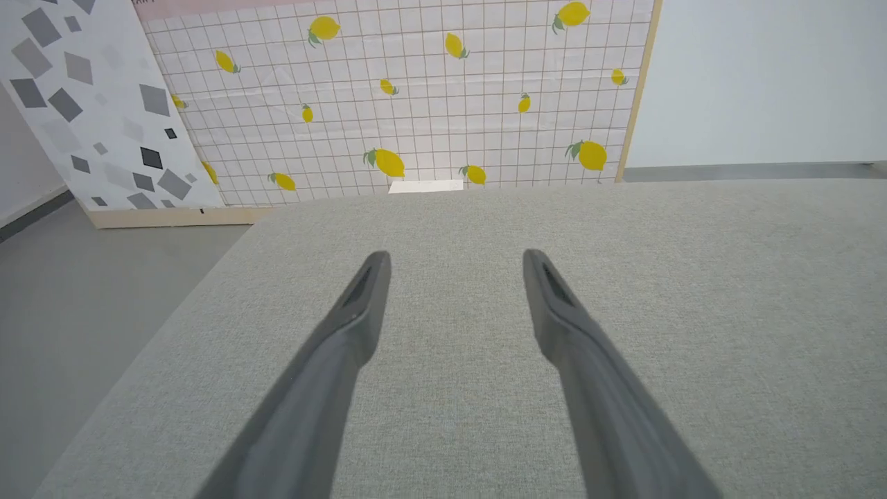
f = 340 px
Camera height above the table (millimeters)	246
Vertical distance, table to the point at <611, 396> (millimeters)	178
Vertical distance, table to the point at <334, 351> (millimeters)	182
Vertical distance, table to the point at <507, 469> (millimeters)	0
